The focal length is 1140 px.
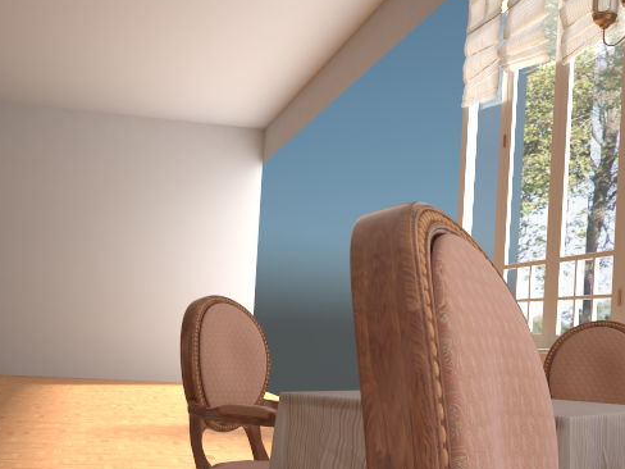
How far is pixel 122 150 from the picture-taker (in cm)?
1755

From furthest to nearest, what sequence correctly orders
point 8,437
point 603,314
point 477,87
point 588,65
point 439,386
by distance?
point 8,437
point 477,87
point 588,65
point 603,314
point 439,386

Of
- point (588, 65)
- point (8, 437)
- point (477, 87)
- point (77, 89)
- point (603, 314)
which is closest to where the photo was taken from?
point (603, 314)

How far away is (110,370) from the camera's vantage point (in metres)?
17.3

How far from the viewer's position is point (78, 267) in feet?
56.8

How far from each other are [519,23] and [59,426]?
4.86 metres

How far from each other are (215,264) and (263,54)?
5.22m

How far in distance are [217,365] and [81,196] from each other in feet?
47.2

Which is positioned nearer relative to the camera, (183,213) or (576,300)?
(576,300)

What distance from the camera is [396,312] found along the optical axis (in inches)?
28.1

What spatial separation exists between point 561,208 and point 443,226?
5.28m

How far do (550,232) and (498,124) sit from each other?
3.94 feet

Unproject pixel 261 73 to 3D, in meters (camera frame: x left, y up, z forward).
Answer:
(0.61, 1.97, 14.20)

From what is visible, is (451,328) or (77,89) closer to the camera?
(451,328)

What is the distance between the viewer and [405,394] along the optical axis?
0.69m

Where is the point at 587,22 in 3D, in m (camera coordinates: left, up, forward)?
(-1.40, 1.08, 5.76)

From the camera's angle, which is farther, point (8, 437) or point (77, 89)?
point (77, 89)

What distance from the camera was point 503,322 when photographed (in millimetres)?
874

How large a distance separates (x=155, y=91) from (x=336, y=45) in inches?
156

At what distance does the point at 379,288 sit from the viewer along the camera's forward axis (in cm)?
73

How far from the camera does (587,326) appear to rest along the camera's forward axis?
3.78 metres

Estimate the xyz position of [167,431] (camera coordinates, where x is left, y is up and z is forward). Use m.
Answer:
(1.15, -1.57, 9.08)

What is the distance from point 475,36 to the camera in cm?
752
